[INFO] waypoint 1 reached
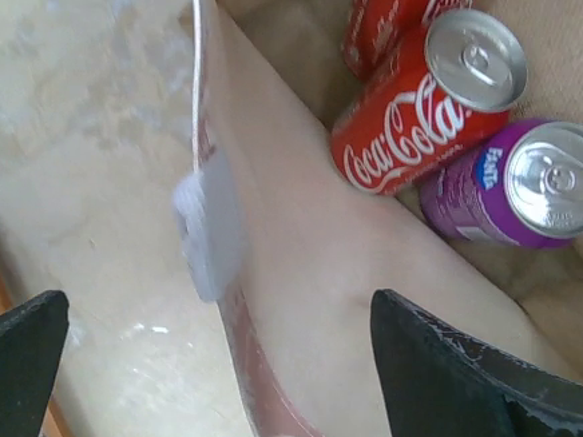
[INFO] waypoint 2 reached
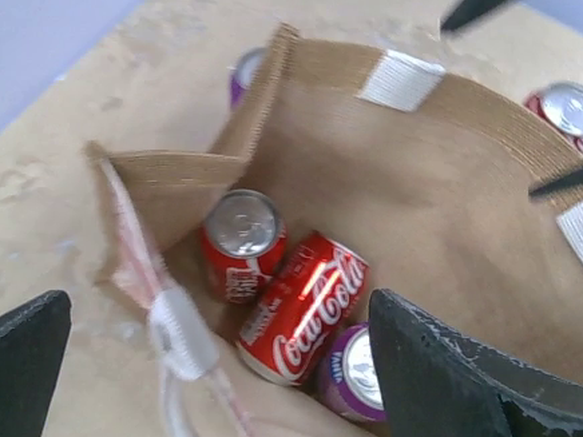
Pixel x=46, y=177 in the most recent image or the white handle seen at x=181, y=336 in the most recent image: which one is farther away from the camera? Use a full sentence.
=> Comparing how far pixel x=46, y=177 in the most recent image and the white handle seen at x=181, y=336 in the most recent image are from the camera, the farther is pixel x=46, y=177 in the most recent image.
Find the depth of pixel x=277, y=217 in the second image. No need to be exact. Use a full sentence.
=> Pixel x=277, y=217 in the second image sits 0.38m from the camera.
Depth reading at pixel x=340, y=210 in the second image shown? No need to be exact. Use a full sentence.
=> Measured from the camera, pixel x=340, y=210 in the second image shown is 0.43m away.
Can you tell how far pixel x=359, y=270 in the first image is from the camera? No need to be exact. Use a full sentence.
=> Measured from the camera, pixel x=359, y=270 in the first image is 0.29m away.
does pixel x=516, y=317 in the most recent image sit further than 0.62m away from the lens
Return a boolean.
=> False
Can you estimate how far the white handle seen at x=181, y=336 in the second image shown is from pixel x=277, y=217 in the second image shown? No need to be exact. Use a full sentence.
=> Taking depth into account, pixel x=277, y=217 in the second image shown and the white handle seen at x=181, y=336 in the second image shown are 0.18m apart.
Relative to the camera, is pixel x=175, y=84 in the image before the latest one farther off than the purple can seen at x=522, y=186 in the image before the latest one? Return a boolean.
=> True
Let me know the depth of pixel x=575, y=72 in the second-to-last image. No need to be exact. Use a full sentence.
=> The z-distance from the camera to pixel x=575, y=72 in the second-to-last image is 0.30m.
